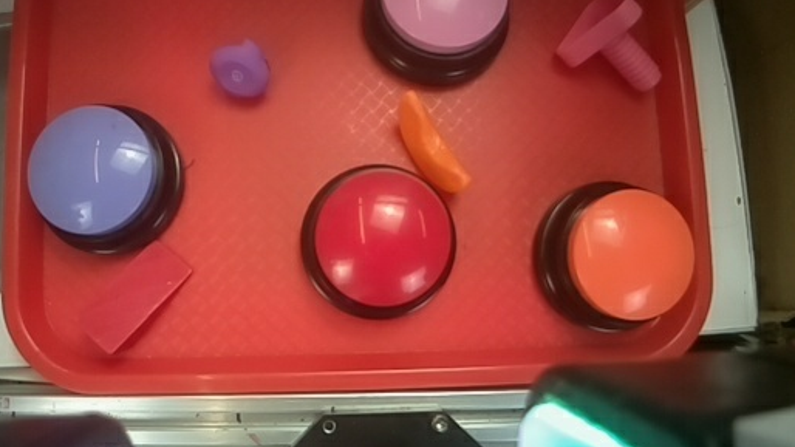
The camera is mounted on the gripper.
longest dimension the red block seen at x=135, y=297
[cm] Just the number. 6.9
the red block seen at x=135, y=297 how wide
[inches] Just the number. 1.2
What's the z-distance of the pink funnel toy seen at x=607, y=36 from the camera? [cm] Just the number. 27.5
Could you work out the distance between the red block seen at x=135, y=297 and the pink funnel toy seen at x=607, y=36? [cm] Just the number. 30.4
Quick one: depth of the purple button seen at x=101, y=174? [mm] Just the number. 267
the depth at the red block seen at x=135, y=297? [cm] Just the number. 29.0
